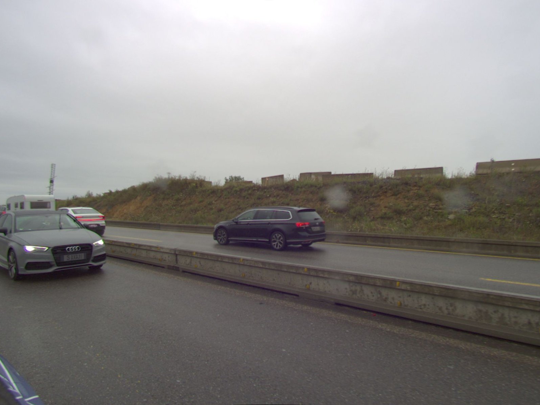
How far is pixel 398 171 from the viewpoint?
25170mm

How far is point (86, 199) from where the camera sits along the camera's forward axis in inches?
2008

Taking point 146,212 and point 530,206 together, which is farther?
point 146,212

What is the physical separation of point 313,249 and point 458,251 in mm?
4644

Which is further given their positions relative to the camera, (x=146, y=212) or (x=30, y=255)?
(x=146, y=212)

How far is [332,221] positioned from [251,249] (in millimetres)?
3294

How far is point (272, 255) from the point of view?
10.2m

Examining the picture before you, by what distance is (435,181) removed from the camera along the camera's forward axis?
2007 centimetres

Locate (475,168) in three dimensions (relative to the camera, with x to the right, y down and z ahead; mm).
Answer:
(12492, -2018, 20480)

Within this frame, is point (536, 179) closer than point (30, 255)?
No

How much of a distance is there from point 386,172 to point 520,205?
8082 mm

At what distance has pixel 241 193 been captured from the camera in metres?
28.5

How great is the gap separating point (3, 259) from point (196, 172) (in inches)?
1117

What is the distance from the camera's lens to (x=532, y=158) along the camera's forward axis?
19.5m

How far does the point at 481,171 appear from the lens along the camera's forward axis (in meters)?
20.7

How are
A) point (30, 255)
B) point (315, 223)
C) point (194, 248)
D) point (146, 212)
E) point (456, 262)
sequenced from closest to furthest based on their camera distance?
point (30, 255), point (456, 262), point (315, 223), point (194, 248), point (146, 212)

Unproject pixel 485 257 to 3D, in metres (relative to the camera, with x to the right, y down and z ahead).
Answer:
(6.26, 1.54, 9.76)

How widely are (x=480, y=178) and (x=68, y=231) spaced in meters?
21.4

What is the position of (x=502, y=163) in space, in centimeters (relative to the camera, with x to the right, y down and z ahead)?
(1407, -230, 2031)

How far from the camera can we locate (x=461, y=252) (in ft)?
34.4

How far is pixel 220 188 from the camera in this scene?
112 ft

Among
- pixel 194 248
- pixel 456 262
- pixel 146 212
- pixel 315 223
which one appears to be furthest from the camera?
pixel 146 212

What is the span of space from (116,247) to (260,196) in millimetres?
17193
